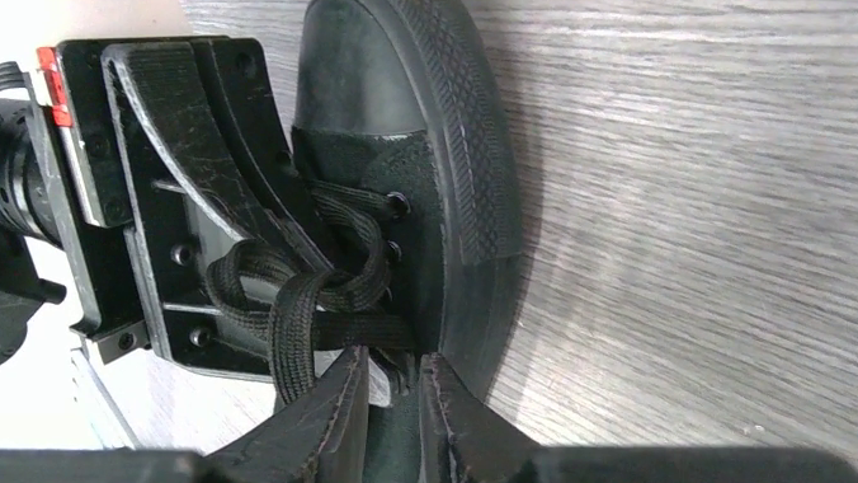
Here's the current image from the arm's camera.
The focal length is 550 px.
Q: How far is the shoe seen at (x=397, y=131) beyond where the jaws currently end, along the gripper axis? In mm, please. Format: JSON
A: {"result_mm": 56}
